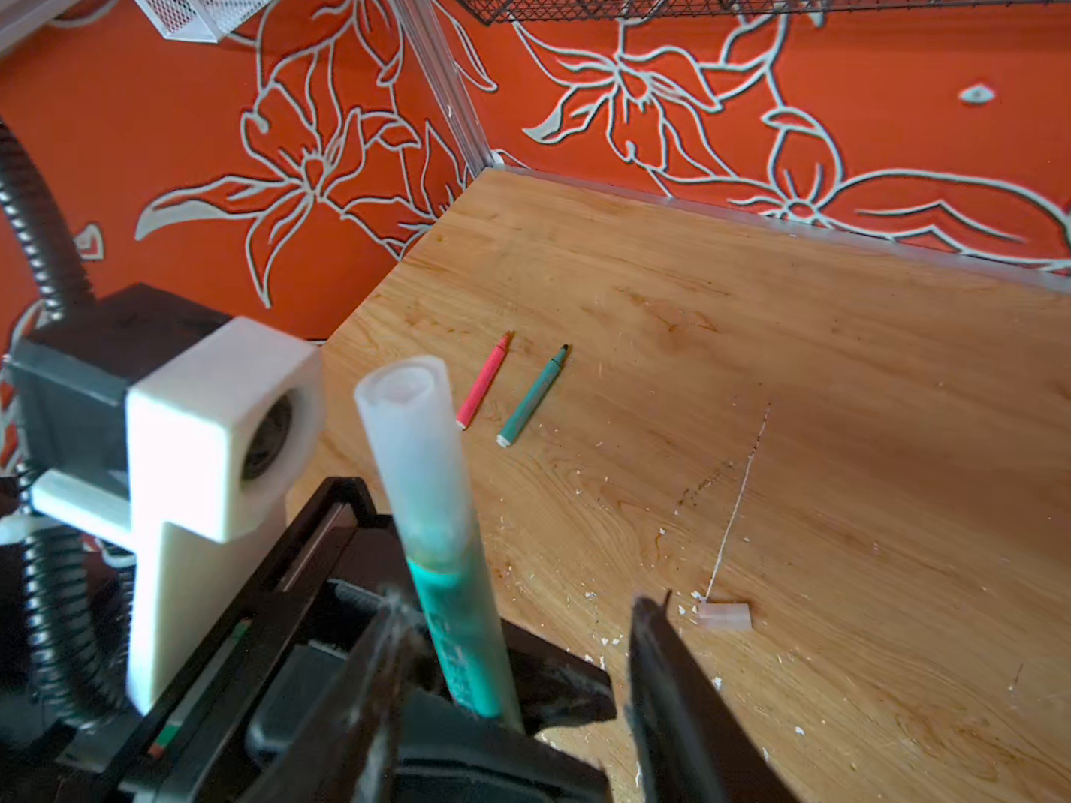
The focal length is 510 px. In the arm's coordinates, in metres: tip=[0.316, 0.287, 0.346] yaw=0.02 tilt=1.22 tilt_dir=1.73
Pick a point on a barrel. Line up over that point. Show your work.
Barrel: at (461, 635)
Going straight down, the gripper lands at: (582, 678)
Error right in the image ≈ -0.014 m
Error up in the image ≈ 0.001 m
Image right, in the arm's axes = (cos(yaw), sin(yaw)) = (cos(0.02), sin(0.02)) = (1.000, 0.020)
Image up, in the arm's axes = (-sin(yaw), cos(yaw)) = (-0.020, 1.000)
Move = error right · image right + error up · image up = -0.014 · (1.000, 0.020) + 0.001 · (-0.020, 1.000) = (-0.014, 0.001) m
Target = tip + move = (0.316, 0.287) + (-0.014, 0.001) = (0.302, 0.288) m
Length of the move = √((-0.014)² + 0.001²) = 0.014 m
Already lined up (within 0.02 m)? 0.014 < 0.02, so yes
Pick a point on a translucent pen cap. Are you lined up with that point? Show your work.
Translucent pen cap: at (414, 449)
Going straight down, the gripper lands at: (582, 678)
Error right in the image ≈ -0.006 m
Error up in the image ≈ 0.019 m
Image right, in the arm's axes = (cos(yaw), sin(yaw)) = (cos(0.02), sin(0.02)) = (1.000, 0.020)
Image up, in the arm's axes = (-sin(yaw), cos(yaw)) = (-0.020, 1.000)
Move = error right · image right + error up · image up = -0.006 · (1.000, 0.020) + 0.019 · (-0.020, 1.000) = (-0.006, 0.019) m
Target = tip + move = (0.316, 0.287) + (-0.006, 0.019) = (0.310, 0.306) m
Length of the move = √((-0.006)² + 0.019²) = 0.01992 m
Lined up (within 0.02 m)? 0.01992 < 0.02, so yes
